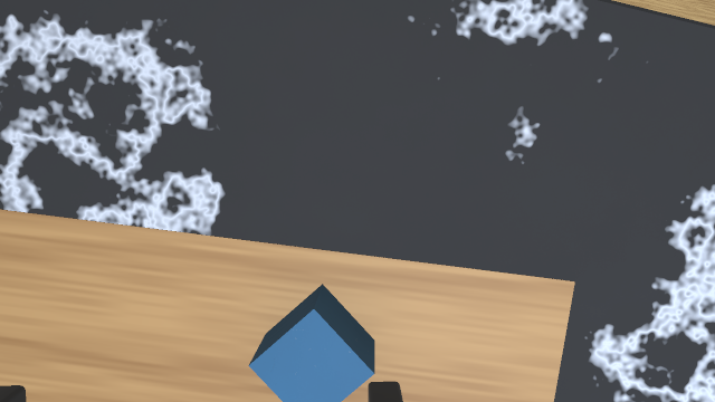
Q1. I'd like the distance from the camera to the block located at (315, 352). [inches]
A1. About 9.5 inches.

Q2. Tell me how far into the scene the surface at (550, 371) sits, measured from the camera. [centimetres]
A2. About 27.7 centimetres.

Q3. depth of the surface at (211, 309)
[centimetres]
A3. About 27.8 centimetres.

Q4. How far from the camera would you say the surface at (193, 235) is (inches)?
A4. About 10.8 inches.

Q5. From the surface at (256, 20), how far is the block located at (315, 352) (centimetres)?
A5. About 14.9 centimetres.

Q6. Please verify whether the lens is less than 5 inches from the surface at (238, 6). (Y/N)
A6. N.

